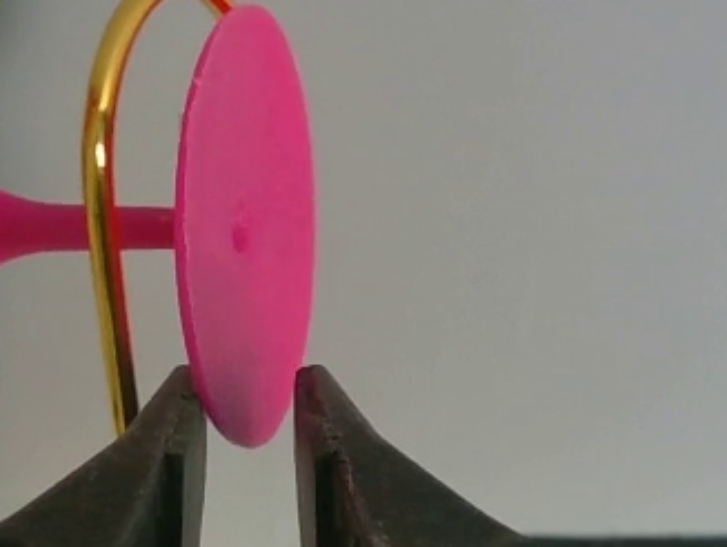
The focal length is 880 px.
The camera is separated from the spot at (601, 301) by 41.7 centimeters.
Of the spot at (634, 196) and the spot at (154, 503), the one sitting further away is the spot at (634, 196).
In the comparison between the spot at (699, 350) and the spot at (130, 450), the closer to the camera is the spot at (130, 450).
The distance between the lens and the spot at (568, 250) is 42.4 centimeters.
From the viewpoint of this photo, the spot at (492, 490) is 41.1 centimeters away.
